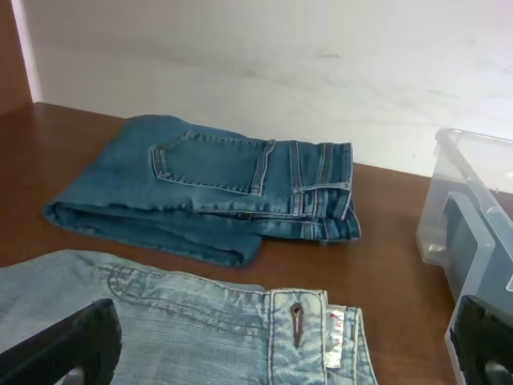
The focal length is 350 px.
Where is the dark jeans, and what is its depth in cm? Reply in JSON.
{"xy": [204, 193], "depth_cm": 38.6}
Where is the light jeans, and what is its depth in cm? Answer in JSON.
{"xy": [193, 320], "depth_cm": 25.1}
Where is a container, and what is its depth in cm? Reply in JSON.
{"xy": [482, 240], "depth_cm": 26.1}
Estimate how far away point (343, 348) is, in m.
0.256
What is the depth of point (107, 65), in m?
0.604
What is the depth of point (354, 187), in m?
0.539
